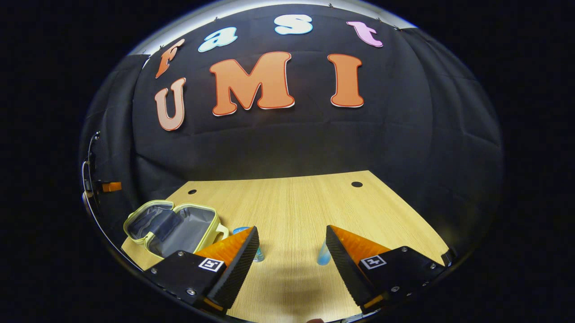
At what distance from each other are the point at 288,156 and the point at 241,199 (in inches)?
11.72

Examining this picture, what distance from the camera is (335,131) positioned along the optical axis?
0.589m

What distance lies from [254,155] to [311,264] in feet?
1.772

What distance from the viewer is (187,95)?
46.3cm

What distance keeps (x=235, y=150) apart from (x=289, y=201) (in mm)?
357

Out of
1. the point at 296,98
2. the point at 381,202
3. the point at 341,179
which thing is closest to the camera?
the point at 381,202

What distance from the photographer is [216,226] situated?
34.6cm

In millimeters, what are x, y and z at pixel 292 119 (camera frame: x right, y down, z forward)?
(21, -217, 560)

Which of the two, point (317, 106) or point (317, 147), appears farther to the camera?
point (317, 147)

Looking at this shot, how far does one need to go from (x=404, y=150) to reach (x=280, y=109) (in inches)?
27.98

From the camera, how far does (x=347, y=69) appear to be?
435mm

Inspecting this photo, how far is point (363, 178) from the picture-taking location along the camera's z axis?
62.4 centimetres

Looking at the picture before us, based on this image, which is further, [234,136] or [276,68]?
[234,136]

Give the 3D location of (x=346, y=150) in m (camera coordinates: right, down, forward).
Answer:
(0.278, -0.087, 0.635)

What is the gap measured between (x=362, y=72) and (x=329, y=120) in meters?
0.310

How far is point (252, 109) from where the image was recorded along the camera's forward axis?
1.739 feet

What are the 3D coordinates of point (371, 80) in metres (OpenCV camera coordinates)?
(0.374, -0.436, 0.451)

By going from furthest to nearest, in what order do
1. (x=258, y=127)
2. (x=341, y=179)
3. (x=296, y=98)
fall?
(x=341, y=179), (x=258, y=127), (x=296, y=98)

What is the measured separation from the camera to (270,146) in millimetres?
621

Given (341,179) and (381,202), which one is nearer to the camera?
(381,202)

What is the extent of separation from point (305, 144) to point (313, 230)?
0.405 meters

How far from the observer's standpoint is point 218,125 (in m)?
0.560

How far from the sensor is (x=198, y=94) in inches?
18.48
